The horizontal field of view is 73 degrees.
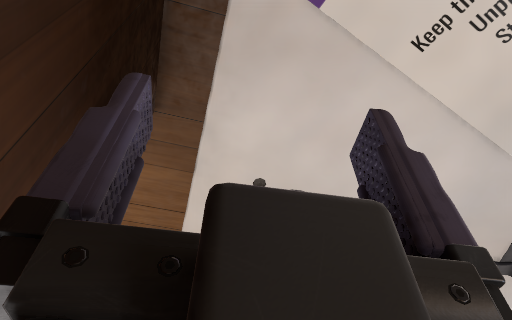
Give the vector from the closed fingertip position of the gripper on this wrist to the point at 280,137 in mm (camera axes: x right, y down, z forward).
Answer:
(34, -13, 332)

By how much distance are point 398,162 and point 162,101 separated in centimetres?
126.4

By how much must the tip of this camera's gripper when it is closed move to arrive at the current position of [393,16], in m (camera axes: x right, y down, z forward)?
(0.150, -0.138, 0.221)

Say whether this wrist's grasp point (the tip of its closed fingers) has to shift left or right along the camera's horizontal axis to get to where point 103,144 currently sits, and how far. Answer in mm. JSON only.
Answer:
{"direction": "left", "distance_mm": 48}

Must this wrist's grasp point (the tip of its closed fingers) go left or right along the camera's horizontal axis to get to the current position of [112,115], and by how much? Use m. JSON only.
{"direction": "left", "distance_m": 0.050}

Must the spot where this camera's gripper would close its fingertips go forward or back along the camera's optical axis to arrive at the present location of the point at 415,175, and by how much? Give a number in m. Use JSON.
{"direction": "back", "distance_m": 0.039}

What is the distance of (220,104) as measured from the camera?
0.455 meters

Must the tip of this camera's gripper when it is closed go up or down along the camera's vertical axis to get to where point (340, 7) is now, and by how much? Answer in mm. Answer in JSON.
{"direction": "up", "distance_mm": 146}

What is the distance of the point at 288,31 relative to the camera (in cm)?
39.3

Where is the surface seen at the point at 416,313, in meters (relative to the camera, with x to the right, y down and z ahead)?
(0.020, 0.020, 0.044)

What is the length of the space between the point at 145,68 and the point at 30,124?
2.079ft

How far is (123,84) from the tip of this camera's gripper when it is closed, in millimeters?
59

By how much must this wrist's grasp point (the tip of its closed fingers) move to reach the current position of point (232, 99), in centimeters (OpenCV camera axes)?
(-3.2, -6.0, 29.3)

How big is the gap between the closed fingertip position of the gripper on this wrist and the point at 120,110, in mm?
61

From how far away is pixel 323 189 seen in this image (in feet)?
1.823

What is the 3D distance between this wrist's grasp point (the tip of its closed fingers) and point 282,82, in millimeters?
290

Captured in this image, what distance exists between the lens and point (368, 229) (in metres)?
0.053

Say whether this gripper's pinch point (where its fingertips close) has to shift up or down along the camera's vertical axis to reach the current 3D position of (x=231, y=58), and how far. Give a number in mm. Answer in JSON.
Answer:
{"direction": "up", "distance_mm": 103}

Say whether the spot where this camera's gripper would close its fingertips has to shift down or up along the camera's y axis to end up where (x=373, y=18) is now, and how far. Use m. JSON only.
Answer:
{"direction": "up", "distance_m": 0.137}

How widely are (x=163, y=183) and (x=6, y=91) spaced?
125.0cm
